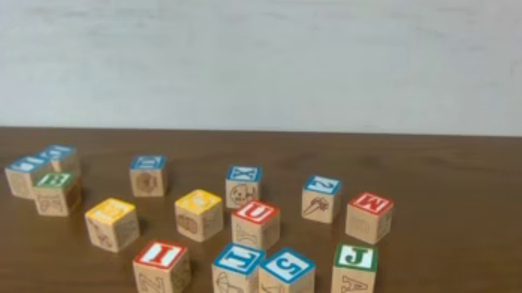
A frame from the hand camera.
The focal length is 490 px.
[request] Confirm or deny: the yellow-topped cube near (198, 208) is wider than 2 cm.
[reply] Yes.
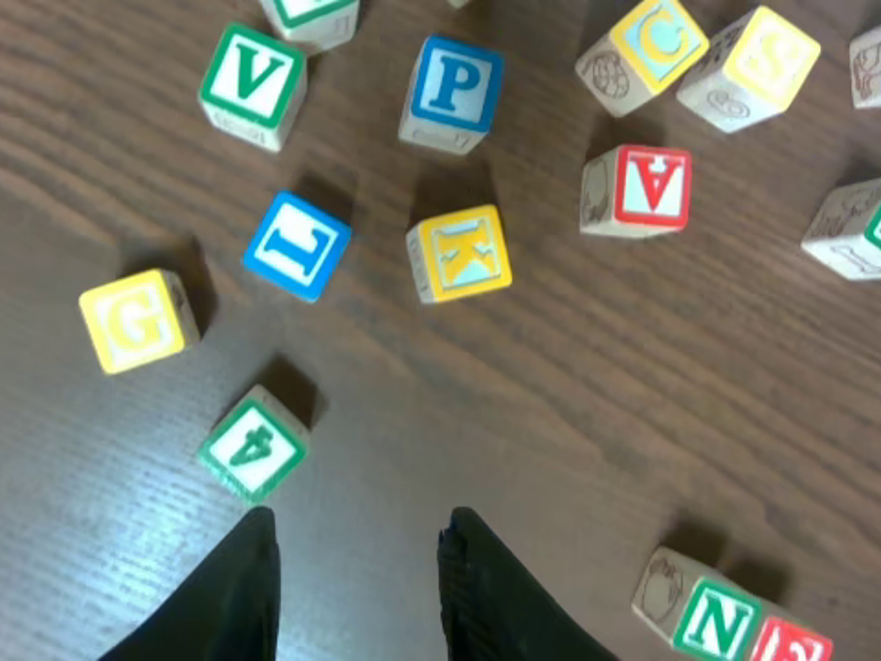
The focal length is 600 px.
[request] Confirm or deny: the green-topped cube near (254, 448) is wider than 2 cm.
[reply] Yes.
